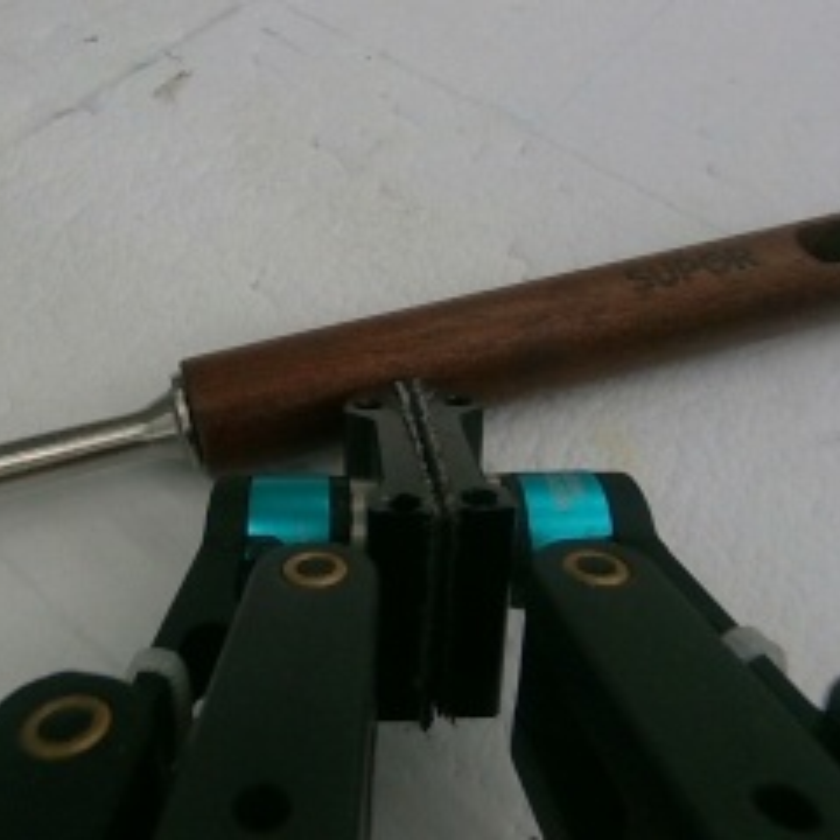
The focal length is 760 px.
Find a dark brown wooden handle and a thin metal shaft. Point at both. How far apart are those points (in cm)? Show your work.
Dark brown wooden handle: at (558, 330), depth ≈ 11.7 cm
Thin metal shaft: at (141, 432), depth ≈ 11.4 cm
Difference across the image ≈ 6.5 cm
Depth difference = 11.7 − 11.4 = 0.3 cm
Total distance = √(difference across the image² + depth difference²) = √(6.5² + 0.3²) = 6.5 cm
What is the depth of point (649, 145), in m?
0.151
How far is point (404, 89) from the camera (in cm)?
15.9
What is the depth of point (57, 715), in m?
0.057
